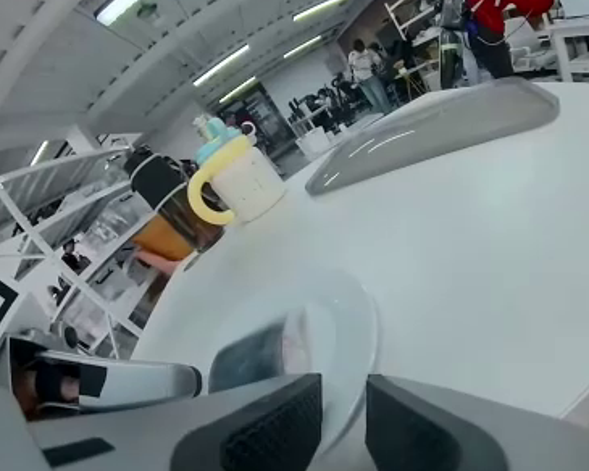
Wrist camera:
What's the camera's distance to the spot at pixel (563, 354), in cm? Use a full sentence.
The spot at pixel (563, 354) sits 5.4 centimetres from the camera.
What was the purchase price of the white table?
The photo cannot show that.
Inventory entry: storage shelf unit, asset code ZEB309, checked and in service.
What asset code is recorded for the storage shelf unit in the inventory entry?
The recorded asset code is ZEB309.
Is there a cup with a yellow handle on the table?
Yes, there is.
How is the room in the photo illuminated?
The room is lit by long, bright light fixtures mounted on the ceiling.
